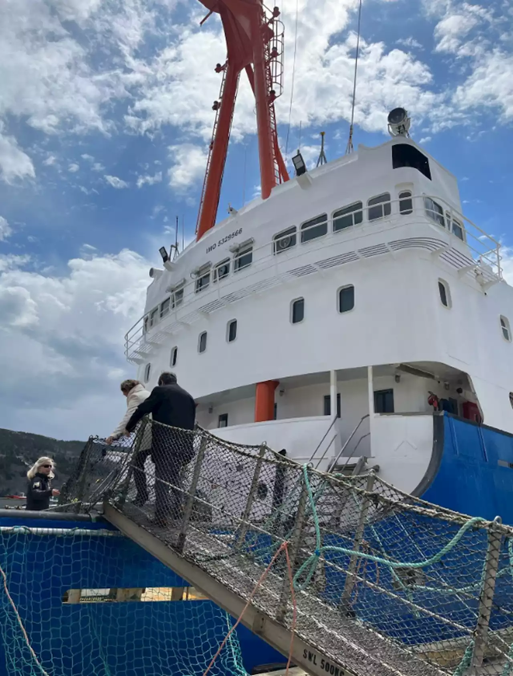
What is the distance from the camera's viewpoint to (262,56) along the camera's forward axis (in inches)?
679

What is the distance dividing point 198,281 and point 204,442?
1049 centimetres

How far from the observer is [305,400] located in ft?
37.5

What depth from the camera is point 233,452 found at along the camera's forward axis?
492cm

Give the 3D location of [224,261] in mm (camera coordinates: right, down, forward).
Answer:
(-904, -2178, 13992)

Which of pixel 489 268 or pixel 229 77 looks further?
pixel 229 77

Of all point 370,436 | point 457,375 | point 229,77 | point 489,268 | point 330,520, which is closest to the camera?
point 330,520

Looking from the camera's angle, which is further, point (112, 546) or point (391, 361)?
point (391, 361)

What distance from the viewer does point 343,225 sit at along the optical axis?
11.5m

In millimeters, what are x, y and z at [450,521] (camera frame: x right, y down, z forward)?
(1286, 1220, 3273)

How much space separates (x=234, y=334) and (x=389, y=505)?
928cm

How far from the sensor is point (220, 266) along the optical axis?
13.7 m

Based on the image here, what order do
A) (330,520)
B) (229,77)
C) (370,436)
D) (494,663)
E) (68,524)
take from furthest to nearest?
(229,77) → (370,436) → (68,524) → (330,520) → (494,663)

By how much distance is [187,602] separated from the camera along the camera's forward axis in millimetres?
6051

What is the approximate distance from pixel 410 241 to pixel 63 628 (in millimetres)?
8702

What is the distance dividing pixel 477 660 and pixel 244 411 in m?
9.98

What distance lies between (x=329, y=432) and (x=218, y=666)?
14.3 ft

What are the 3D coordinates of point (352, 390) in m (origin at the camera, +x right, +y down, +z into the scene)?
(2.09, 1.15, 10.76)

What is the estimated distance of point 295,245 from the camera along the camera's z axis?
471 inches

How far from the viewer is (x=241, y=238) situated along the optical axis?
44.6 feet

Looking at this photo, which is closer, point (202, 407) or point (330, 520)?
point (330, 520)

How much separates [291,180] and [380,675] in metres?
11.6

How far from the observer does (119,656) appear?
5422mm
